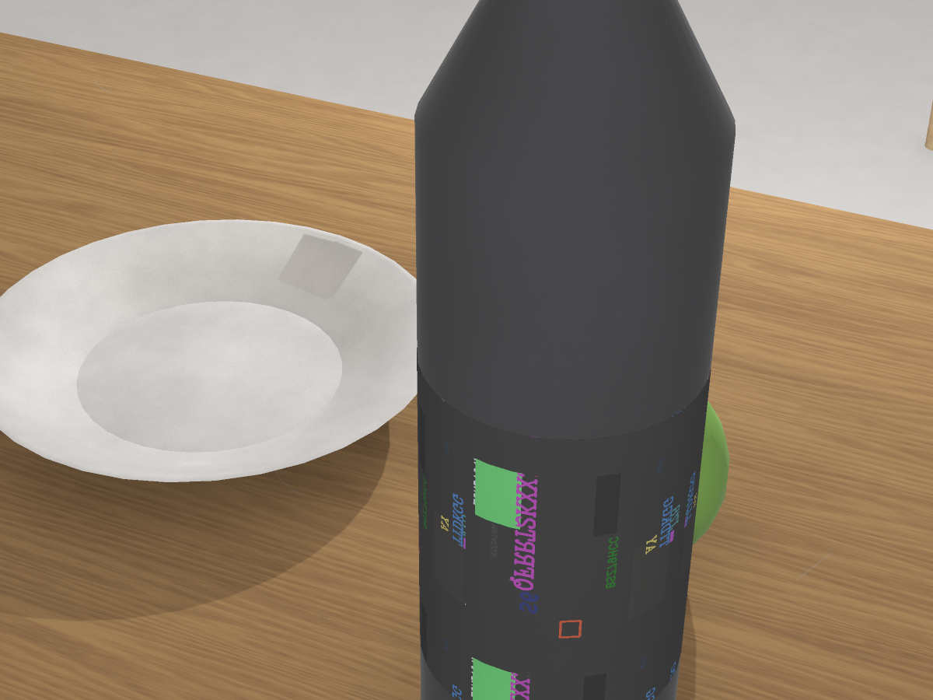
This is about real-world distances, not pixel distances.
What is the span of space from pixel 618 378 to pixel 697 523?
180mm

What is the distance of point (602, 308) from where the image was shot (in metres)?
0.457

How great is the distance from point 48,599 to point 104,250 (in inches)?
8.77

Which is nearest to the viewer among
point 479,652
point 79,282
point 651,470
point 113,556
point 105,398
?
point 651,470

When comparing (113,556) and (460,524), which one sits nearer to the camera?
(460,524)

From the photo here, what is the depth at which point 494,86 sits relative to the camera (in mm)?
442

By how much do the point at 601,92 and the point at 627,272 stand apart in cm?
4.9

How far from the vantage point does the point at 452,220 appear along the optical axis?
0.459 metres

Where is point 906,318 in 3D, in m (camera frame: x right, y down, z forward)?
(0.209, -0.015, 0.818)

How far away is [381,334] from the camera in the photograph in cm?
78.2

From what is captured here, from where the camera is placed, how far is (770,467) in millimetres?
723

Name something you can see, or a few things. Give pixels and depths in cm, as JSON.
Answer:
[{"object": "plate", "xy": [206, 350], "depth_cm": 78.5}]

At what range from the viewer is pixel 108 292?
2.661 feet

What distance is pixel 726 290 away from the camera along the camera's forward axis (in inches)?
32.99

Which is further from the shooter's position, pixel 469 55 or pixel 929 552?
pixel 929 552

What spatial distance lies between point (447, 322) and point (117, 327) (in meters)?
0.357

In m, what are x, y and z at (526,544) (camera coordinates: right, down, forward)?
(0.018, 0.057, 0.504)

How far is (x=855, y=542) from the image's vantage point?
26.90 inches
